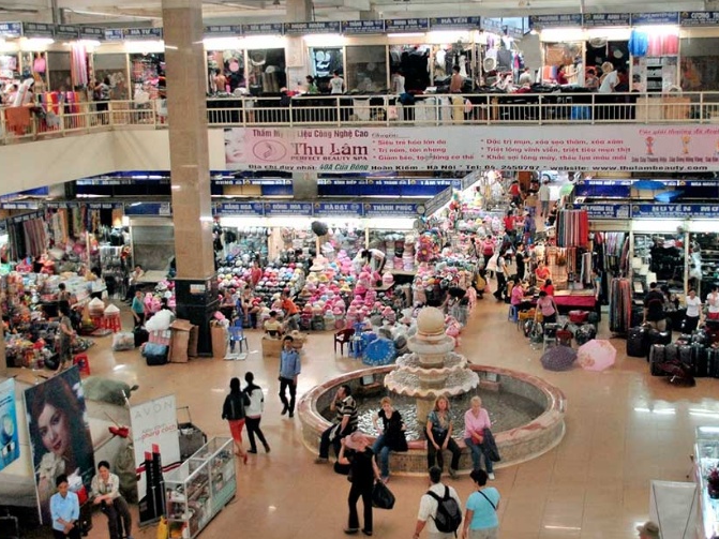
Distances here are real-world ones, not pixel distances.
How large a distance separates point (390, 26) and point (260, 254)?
6405 mm

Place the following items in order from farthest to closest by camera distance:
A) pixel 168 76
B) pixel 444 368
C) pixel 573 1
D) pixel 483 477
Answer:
pixel 573 1, pixel 168 76, pixel 444 368, pixel 483 477

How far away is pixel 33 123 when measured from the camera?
2180 cm

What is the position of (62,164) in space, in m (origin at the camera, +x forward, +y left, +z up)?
(22.59, 6.24, 2.21)

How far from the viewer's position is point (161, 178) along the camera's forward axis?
28.9 meters

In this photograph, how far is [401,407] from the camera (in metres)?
16.6

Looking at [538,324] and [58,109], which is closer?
[538,324]

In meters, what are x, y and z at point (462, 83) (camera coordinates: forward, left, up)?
(23.82, -2.30, 4.16)

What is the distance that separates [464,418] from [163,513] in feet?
14.5

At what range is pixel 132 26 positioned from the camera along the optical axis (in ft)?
144

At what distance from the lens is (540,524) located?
39.9 feet

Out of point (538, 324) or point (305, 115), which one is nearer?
point (538, 324)

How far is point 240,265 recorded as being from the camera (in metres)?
24.9

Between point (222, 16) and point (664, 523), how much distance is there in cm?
3638

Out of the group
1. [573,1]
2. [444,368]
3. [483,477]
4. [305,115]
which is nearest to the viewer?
[483,477]

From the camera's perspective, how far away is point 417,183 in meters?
27.2

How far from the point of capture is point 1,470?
11.8 metres

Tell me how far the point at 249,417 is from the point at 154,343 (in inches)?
240

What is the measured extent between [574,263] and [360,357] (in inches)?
220

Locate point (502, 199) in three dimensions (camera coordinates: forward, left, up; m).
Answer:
(33.27, -4.44, 2.17)

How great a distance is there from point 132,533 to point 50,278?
41.3 ft

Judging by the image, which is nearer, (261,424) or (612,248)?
(261,424)

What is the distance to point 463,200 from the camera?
30.1m
